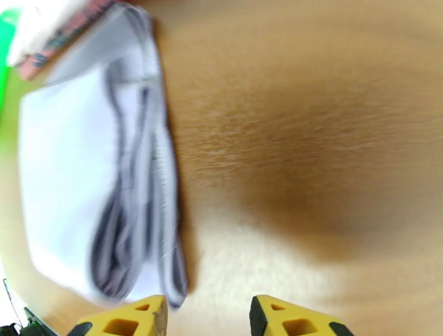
depth to the shirt at pixel <71, 176> (inches) = 7.3
closer one (the surface at <266, 207>, the surface at <22, 174>) = surface at <266, 207>
lens-to-surface at <213, 92> distance (inches) = 5.6
the surface at <299, 112> depth value (inches) = 4.9
camera depth of the surface at <404, 112> (inches) = 3.9
